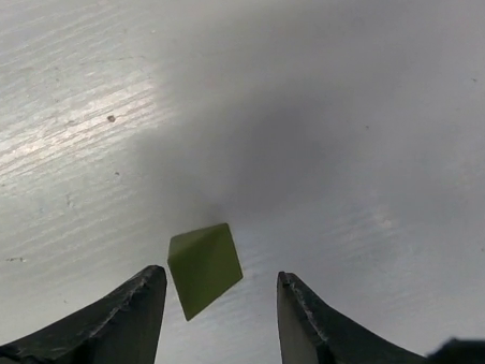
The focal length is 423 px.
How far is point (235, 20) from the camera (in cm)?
16.9
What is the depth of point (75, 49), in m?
0.17
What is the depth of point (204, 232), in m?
0.19
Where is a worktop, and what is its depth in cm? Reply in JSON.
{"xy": [374, 131], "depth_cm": 18.8}
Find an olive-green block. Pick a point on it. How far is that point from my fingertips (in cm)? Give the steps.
Where the fingertips would meet: pixel (217, 279), depth ≈ 14.9 cm
Olive-green block: pixel (203, 269), depth ≈ 17.9 cm
Ahead = object depth - fingertip depth = 17.9 - 14.9 = 3.0 cm
Right of the fingertips ≈ -0.7 cm
Down from the fingertips ≈ -0.1 cm
Distance = √(ahead² + right² + down²) = √(3.0² + (-0.7)² + (-0.1)²) = 3.1 cm
